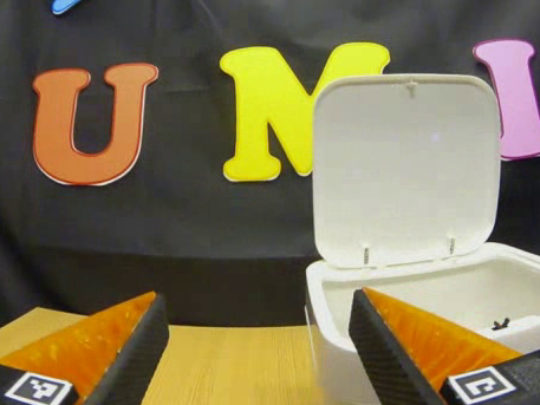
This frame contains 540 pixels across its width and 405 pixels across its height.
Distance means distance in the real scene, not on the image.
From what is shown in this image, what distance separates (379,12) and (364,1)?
4.2 centimetres

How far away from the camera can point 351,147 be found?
31.7 centimetres

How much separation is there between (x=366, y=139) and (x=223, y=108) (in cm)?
43.8

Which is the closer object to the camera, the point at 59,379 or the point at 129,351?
the point at 59,379

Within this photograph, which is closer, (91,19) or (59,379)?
(59,379)

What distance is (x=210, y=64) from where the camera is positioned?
686 mm

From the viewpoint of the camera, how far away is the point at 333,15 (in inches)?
26.75

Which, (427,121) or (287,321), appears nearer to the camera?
(427,121)

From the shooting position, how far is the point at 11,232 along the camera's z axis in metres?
0.685

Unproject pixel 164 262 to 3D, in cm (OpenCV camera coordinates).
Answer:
(-19.4, 13.3, 68.4)

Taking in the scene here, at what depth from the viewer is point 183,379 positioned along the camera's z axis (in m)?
0.507

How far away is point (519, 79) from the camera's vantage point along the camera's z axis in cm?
64.5

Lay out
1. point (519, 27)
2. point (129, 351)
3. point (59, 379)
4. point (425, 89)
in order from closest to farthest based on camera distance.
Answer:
point (59, 379), point (129, 351), point (425, 89), point (519, 27)

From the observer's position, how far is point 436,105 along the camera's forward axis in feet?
0.996

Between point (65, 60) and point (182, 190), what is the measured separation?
16.82 inches

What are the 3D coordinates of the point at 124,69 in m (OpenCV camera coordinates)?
(-0.298, -0.299, 0.682)

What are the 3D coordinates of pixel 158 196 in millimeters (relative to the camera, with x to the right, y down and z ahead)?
(-209, -8, 694)

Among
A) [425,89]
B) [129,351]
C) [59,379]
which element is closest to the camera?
[59,379]

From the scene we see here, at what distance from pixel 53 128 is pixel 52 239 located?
10.35 inches

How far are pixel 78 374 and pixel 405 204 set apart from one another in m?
0.303

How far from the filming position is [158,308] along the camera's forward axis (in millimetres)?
145

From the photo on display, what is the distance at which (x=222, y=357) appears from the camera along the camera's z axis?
1.913 feet

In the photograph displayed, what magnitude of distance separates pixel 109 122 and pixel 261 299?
1.606ft
